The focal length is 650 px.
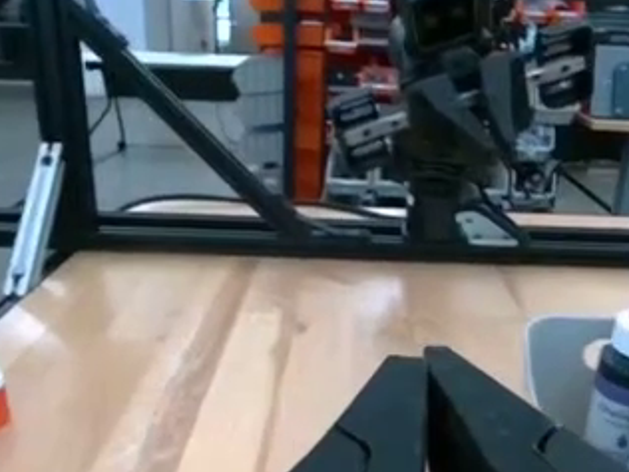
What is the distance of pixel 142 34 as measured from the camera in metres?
4.817

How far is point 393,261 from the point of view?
25.11 inches

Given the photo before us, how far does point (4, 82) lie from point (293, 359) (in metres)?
5.443

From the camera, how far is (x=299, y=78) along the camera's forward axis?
2536 mm

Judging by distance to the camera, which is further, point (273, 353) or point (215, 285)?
point (215, 285)

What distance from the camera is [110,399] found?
0.408 metres

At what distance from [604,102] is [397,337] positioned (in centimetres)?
192.5

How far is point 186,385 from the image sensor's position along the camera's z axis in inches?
16.65

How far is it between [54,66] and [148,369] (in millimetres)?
309

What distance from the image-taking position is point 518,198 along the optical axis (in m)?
2.193

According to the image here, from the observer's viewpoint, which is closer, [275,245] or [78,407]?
[78,407]

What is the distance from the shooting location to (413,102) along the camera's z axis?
0.425 metres

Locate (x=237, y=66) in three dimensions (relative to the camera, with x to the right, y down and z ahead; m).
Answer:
(-0.313, -0.700, 2.726)

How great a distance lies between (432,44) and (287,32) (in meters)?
2.156

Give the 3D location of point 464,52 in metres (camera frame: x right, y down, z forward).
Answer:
(0.102, -0.123, 0.431)

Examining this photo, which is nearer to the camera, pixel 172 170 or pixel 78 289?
pixel 78 289

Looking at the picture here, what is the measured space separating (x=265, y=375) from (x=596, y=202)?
302.6cm

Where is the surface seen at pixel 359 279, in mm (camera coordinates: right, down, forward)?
(42, 41, 593)

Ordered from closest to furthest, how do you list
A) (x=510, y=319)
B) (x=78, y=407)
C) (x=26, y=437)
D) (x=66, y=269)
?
1. (x=26, y=437)
2. (x=78, y=407)
3. (x=510, y=319)
4. (x=66, y=269)

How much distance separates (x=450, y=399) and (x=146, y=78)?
568 mm

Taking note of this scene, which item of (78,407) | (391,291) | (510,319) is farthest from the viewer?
(391,291)

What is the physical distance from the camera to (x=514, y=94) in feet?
1.374

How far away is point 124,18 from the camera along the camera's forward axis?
189.21 inches
